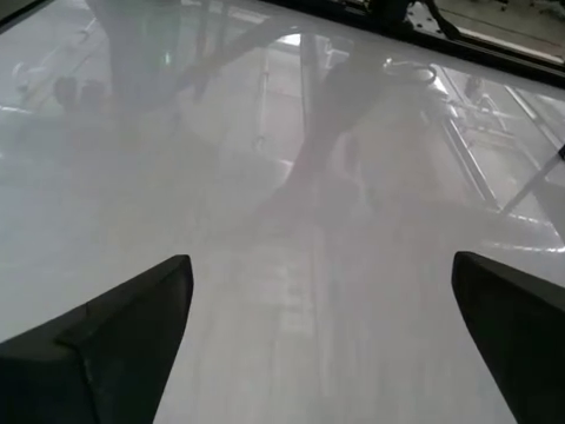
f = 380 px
Operator: Let me know whether point (0, 271) is farther from the camera than 30 cm. Yes or no?
Robot: no
Operator: In terms of depth, which comes first from the camera: point (391, 32) or point (320, 273)? Reply in plain English.
Robot: Looks like point (320, 273).
Operator: Now find how far point (299, 331) is from point (391, 32). No need to be exact. Reply in plain English.
Robot: Around 49 cm, point to point.
